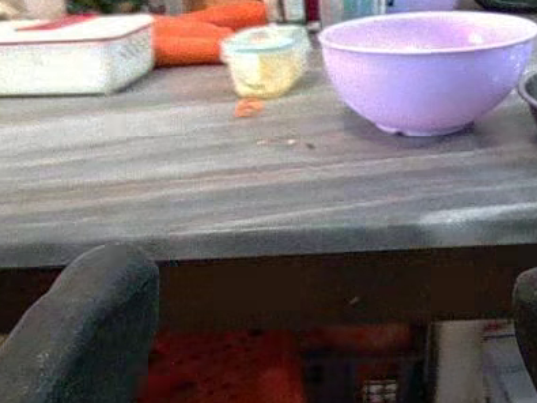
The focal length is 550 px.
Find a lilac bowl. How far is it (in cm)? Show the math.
Location: (426, 70)
Endpoints: (326, 74), (521, 74)
Apparent size = 521 - 326 = 195 px
Actual size ≈ 12.0 cm
Depth = focal length · actual size / apparent size = 550 · 12.0 / 195 = 33.8 cm
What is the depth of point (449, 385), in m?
0.937
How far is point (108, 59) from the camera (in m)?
0.506
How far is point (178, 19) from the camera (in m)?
0.657
